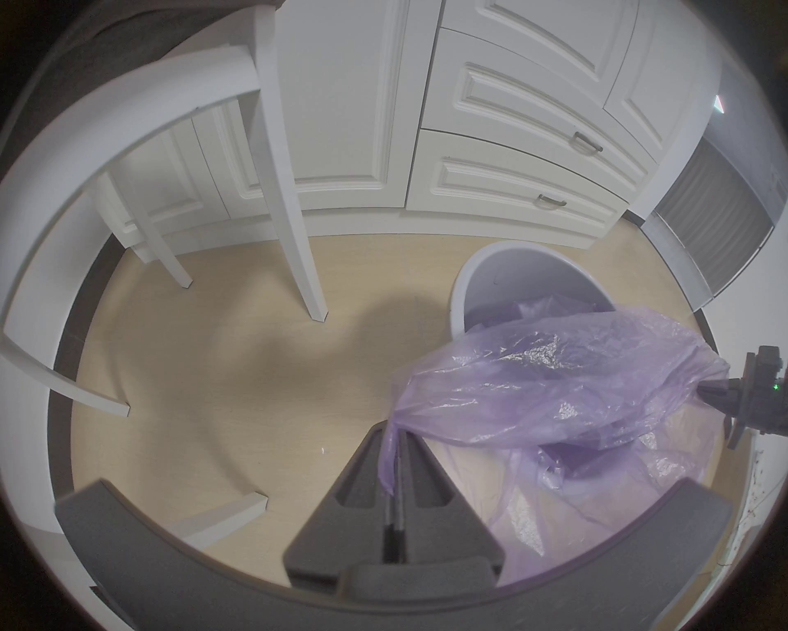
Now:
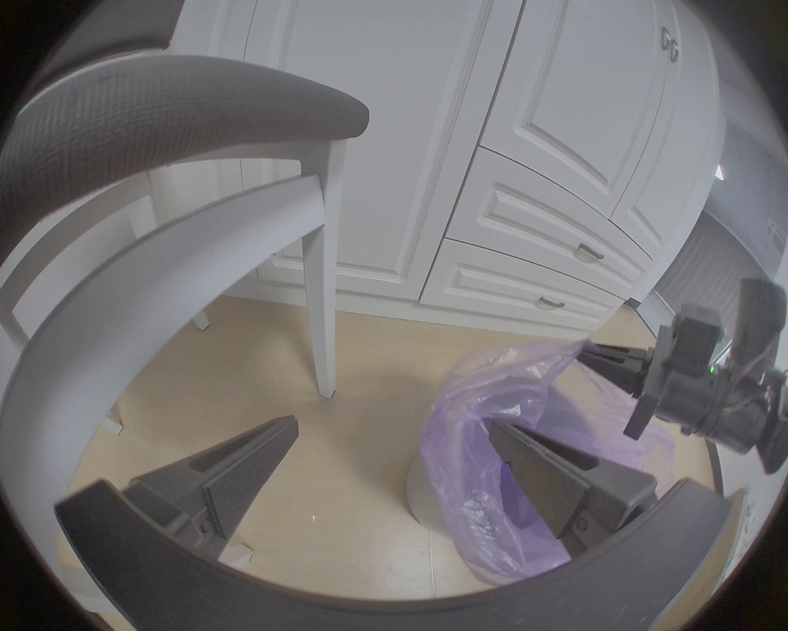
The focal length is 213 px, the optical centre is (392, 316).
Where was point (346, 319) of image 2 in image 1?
[329, 242]
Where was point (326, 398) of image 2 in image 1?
[319, 321]
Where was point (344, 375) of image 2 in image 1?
[335, 296]
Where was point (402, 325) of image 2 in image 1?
[392, 239]
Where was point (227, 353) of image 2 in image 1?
[214, 302]
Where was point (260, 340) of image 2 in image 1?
[245, 281]
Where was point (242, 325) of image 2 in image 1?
[225, 271]
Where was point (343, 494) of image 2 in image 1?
[350, 418]
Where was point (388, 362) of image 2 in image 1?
[381, 276]
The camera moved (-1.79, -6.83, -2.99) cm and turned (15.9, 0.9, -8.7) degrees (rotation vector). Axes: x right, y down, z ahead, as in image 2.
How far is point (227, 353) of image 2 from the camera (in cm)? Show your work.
Match in image 1: (214, 302)
Lens distortion: too large to triangulate
Estimated depth: about 40.6 cm
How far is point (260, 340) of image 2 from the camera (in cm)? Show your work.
Match in image 1: (245, 281)
Lens distortion: too large to triangulate
Estimated depth: about 45.2 cm
